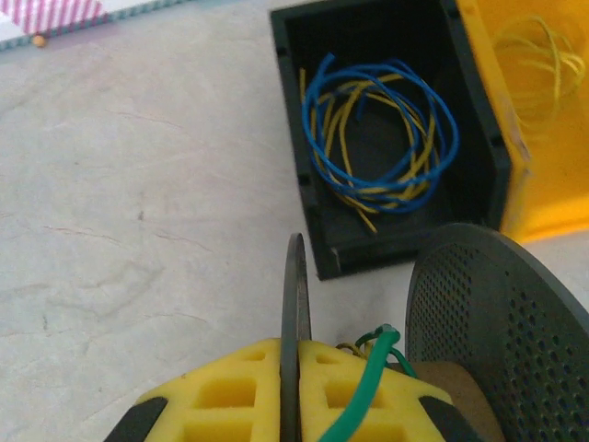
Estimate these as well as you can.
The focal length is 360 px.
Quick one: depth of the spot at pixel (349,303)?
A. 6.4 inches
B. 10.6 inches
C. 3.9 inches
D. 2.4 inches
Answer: B. 10.6 inches
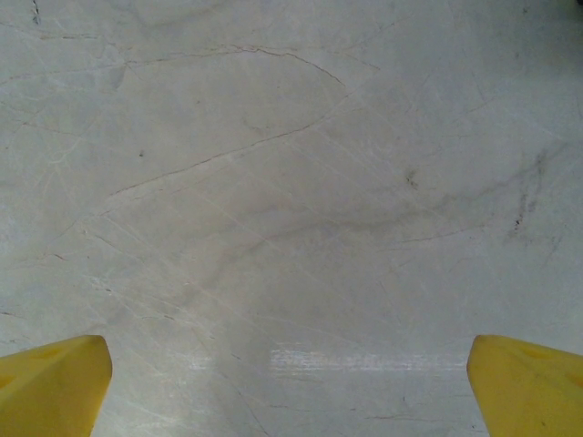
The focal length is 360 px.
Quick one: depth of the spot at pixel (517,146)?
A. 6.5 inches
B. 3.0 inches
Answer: A. 6.5 inches
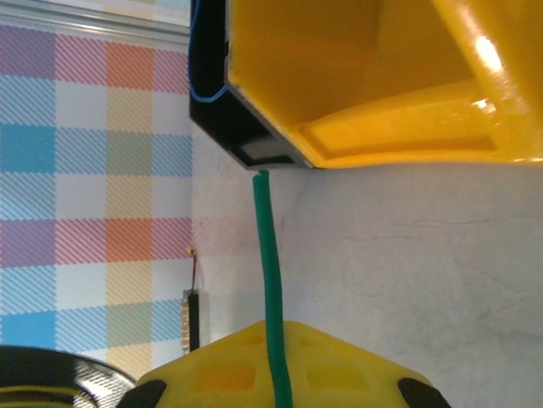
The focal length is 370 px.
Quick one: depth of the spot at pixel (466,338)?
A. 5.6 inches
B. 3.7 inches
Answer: A. 5.6 inches
